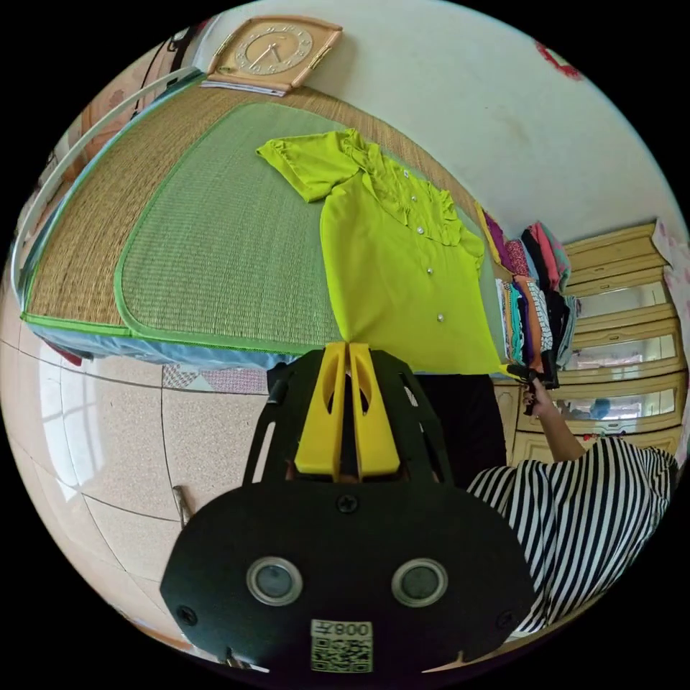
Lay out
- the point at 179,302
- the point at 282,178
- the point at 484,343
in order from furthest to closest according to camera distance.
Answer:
1. the point at 484,343
2. the point at 282,178
3. the point at 179,302

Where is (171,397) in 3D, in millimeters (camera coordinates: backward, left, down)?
(-657, 757, 193)

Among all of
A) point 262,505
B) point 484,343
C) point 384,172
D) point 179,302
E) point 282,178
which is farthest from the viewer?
point 484,343

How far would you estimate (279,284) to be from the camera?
31.0 centimetres

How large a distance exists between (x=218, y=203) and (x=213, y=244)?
0.302 feet

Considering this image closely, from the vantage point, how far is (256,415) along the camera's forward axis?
823 millimetres

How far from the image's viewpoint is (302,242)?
338 mm

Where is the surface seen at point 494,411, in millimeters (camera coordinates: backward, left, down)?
(-551, -483, 194)

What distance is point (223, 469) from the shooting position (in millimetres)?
729

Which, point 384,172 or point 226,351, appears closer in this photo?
point 226,351

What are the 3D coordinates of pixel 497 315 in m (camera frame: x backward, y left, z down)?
(-0.806, -0.707, -0.177)

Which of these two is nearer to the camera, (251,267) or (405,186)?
(251,267)

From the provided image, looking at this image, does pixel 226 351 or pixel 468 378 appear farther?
pixel 468 378

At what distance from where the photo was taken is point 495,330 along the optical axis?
0.778 meters

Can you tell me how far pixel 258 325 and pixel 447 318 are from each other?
0.491 meters

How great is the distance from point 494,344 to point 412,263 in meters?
0.573

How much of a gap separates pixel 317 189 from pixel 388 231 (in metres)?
0.203

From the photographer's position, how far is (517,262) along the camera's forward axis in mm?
1059

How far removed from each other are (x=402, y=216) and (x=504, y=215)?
47.62 inches

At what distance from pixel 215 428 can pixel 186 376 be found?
255 millimetres

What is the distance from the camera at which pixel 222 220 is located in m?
0.264

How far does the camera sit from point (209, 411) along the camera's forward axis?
73.1 cm

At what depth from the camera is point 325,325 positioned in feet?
1.126
